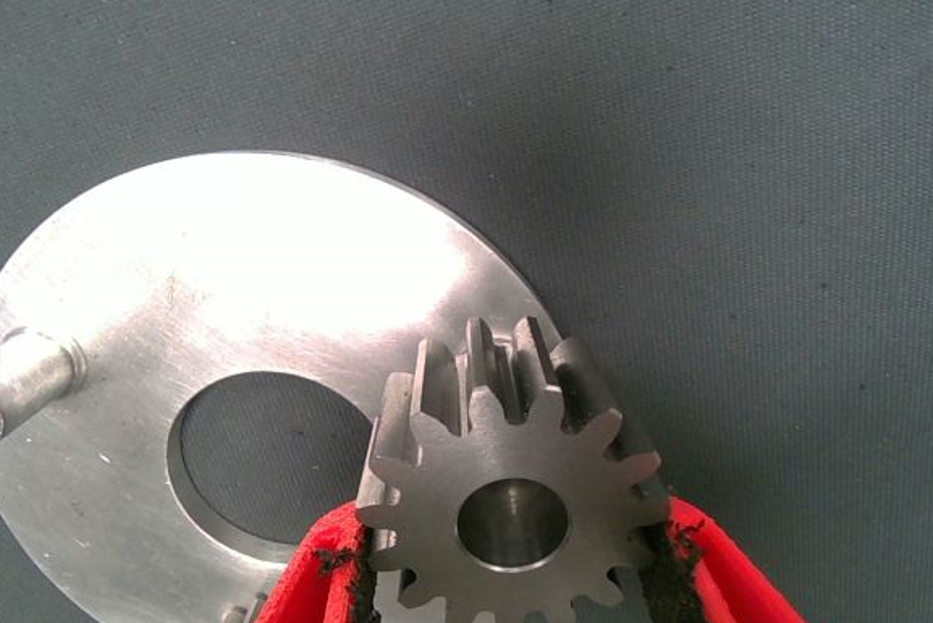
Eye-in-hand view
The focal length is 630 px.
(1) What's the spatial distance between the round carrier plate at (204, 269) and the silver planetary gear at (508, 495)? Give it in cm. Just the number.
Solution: 7.3
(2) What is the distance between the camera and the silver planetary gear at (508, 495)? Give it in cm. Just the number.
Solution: 9.0
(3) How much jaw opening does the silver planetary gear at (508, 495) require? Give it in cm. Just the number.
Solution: 3.8
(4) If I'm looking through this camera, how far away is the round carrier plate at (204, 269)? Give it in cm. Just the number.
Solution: 11.9
